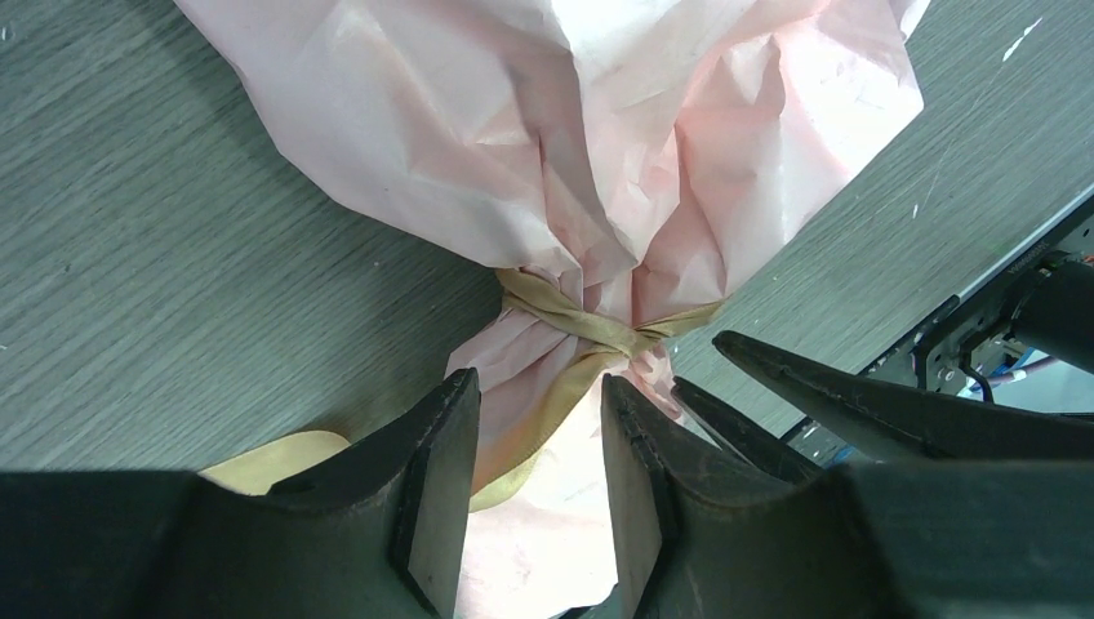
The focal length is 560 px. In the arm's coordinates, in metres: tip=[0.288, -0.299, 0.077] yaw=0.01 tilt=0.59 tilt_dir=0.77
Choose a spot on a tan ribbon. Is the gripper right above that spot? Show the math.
Tan ribbon: pixel (621, 342)
Where the gripper would land: (510, 349)
Offset right in the picture ≈ 0.028 m
Offset up in the picture ≈ 0.004 m
Picture right, in the arm's axes = (cos(yaw), sin(yaw)) = (cos(0.01), sin(0.01)) = (1.000, 0.010)
Picture up, in the arm's axes = (-sin(yaw), cos(yaw)) = (-0.010, 1.000)
Move = offset right · picture right + offset up · picture up = 0.028 · (1.000, 0.010) + 0.004 · (-0.010, 1.000) = (0.028, 0.004) m
Goal = tip + move = (0.288, -0.299) + (0.028, 0.004) = (0.316, -0.295) m
Length of the move = √(0.028² + 0.004²) = 0.028 m
Lined up (within 0.02 m)? 0.028 ≥ 0.02, so no
